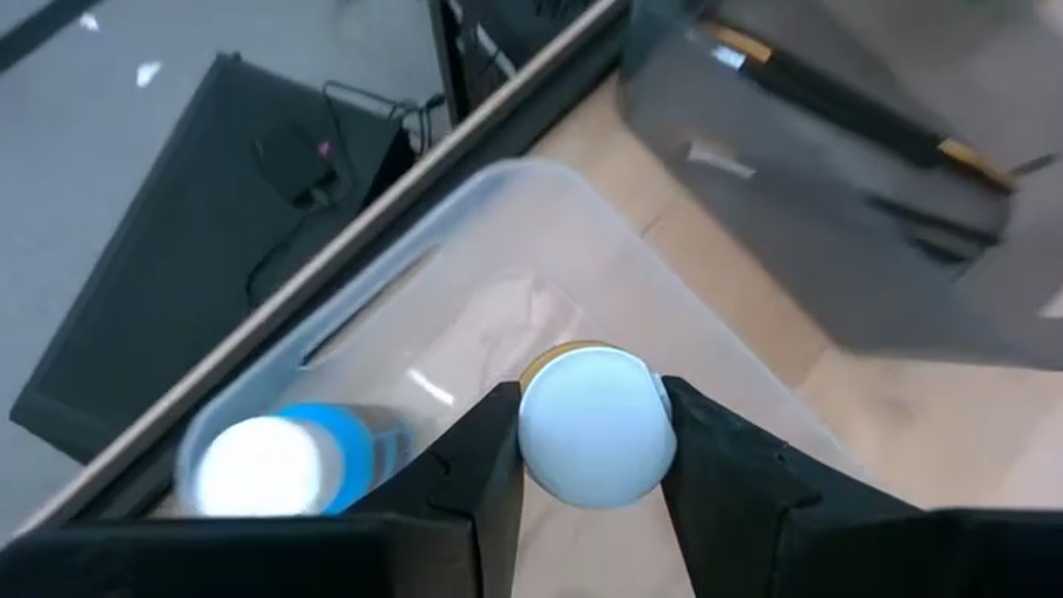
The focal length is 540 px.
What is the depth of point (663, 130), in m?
0.233
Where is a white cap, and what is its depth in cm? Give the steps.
Position in the image: (595, 437)
Edges: (582, 347), (607, 507)
Span in pixels = sqrt((607 - 582)^2 + (507 - 347)^2) = 162 px
Physical span: about 2.6 cm
Distance from the camera = focal length * physical span / span in pixels = 540 * 2.6 / 162 = 8.7 cm
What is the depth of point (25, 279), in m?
1.077
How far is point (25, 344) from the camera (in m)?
1.054
